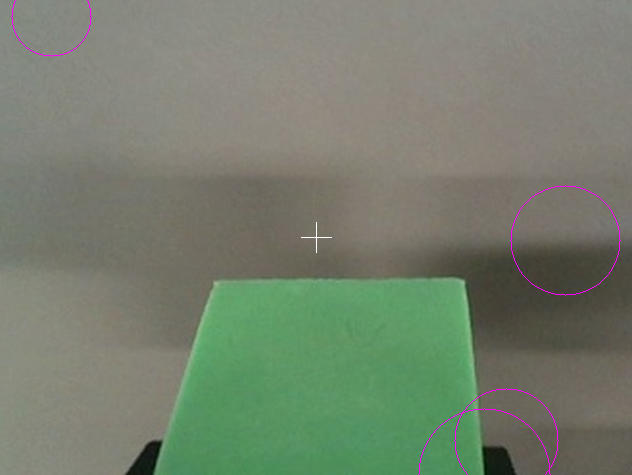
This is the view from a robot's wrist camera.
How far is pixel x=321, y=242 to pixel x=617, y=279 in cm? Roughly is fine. The distance separating pixel x=321, y=242 and pixel x=617, y=279 is roughly 10 cm.
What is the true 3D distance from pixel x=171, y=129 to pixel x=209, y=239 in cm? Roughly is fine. The 3D distance between pixel x=171, y=129 and pixel x=209, y=239 comes to 4 cm.
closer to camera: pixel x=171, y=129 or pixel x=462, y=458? Comparing pixel x=171, y=129 and pixel x=462, y=458, the smaller distance from the camera belongs to pixel x=462, y=458.
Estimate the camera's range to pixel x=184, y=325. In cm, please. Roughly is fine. Pixel x=184, y=325 lies at roughly 29 cm from the camera.
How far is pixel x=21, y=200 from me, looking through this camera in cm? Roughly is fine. The range from the camera to pixel x=21, y=200 is 26 cm.
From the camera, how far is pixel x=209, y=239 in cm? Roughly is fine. Pixel x=209, y=239 sits 26 cm from the camera.
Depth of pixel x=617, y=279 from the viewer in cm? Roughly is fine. From the viewpoint of this photo, pixel x=617, y=279 is 26 cm away.
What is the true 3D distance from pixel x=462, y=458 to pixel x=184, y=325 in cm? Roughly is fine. Between pixel x=462, y=458 and pixel x=184, y=325, the distance is 17 cm.
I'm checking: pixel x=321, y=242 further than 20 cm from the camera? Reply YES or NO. YES
